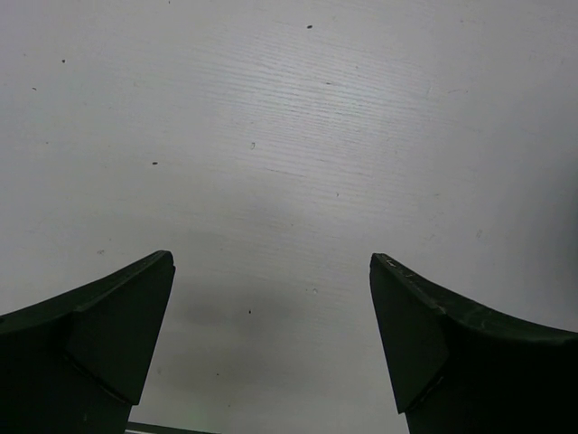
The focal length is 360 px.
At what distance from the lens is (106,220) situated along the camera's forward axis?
0.889ft

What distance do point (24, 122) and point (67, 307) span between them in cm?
24.3

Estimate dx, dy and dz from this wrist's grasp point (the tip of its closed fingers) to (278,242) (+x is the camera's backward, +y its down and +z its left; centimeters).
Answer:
(-13.1, 0.1, -0.3)

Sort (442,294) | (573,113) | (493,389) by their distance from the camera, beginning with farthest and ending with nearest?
(573,113) > (442,294) > (493,389)

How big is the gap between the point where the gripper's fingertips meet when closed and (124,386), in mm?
69

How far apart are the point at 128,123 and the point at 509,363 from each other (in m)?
0.277

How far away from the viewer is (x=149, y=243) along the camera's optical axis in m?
0.274

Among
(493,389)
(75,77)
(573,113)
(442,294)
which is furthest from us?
(573,113)

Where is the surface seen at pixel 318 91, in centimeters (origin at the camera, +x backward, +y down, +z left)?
(-27.3, -9.9, -2.8)

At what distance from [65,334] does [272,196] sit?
0.208m

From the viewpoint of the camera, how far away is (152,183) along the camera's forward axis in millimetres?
271

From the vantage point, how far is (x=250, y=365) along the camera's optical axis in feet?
0.941

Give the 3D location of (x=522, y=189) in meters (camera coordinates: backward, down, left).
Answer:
(-0.288, -0.025, -0.198)

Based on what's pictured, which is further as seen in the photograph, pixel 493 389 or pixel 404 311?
pixel 404 311

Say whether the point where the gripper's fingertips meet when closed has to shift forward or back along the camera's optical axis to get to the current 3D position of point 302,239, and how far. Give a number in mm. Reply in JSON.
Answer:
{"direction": "forward", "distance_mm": 132}

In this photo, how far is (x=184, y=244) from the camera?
276mm

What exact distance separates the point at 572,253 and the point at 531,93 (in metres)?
0.138

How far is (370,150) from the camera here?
10.98 inches

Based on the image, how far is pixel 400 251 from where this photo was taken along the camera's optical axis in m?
0.287

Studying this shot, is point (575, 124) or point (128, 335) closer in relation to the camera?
point (128, 335)

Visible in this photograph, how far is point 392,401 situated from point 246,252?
6.95 inches

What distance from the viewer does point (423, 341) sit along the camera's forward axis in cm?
9.3

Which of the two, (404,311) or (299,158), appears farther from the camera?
(299,158)

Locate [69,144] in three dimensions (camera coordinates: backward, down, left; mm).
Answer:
(-265, -57, 161)

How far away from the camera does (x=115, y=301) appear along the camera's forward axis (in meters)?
0.101

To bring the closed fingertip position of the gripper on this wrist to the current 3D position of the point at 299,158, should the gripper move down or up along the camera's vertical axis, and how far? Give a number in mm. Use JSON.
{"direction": "up", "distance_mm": 65}

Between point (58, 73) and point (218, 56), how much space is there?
119 mm
